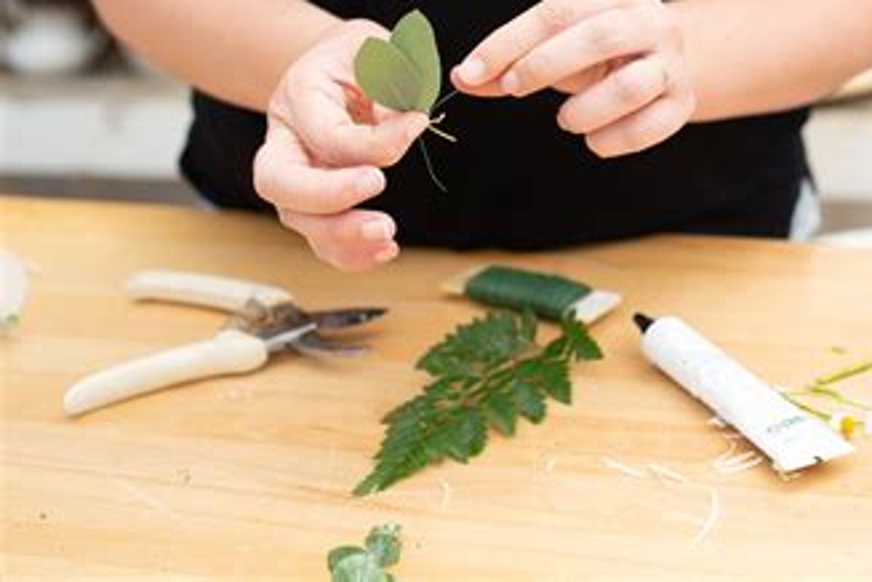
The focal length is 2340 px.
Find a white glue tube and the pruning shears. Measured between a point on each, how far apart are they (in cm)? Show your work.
White glue tube: at (737, 396), depth ≈ 118.2 cm
Pruning shears: at (228, 345), depth ≈ 124.3 cm
Gap in the image plane ≈ 26.8 cm
Depth gap = 124.3 - 118.2 = 6.1 cm
Straight-line distance = sqrt(gap in the image plane^2 + depth gap^2) = sqrt(26.8^2 + 6.1^2) = 27.5 cm
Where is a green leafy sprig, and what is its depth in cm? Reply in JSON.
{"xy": [478, 393], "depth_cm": 121.4}
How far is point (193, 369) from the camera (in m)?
1.233
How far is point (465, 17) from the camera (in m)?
1.343
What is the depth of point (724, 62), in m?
1.306
